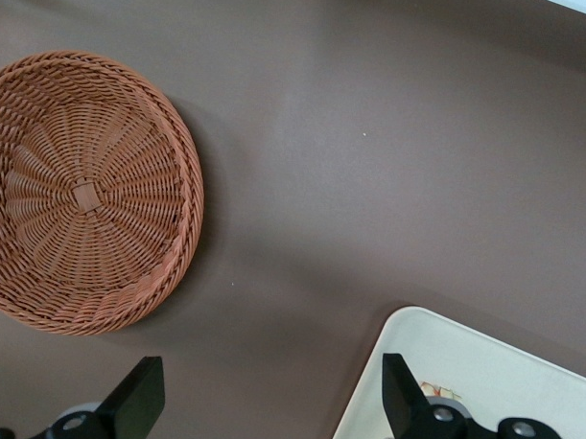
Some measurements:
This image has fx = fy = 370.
| the tray at column 506, row 373–the sandwich at column 437, row 388 distance | 7.5 cm. |
| the basket at column 85, row 190 to the surface at column 300, row 60 straight line | 28.8 cm. |
| depth to the basket at column 85, row 190 | 43.5 cm. |
| the sandwich at column 437, row 388 observed depth | 40.4 cm. |
| estimated depth of the surface at column 129, row 294 | 41.2 cm. |
| true distance the surface at column 129, row 294 to the surface at column 411, row 110 | 36.9 cm. |
